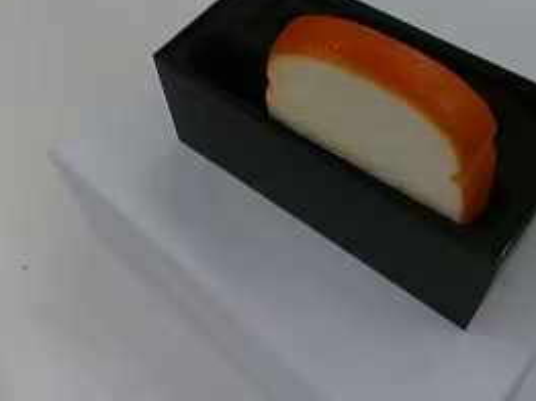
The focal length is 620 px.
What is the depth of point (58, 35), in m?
0.581
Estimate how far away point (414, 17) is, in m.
0.568
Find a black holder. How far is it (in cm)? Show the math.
Location: (336, 207)
Edges: (201, 15), (528, 220)
Apparent size = √((528 - 201)² + (220 - 15)²) = 386 px
Physical size ≈ 19.1 cm
Depth = focal length × physical size / apparent size = 620 × 19.1 / 386 = 30.7 cm
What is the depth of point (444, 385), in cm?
28.8
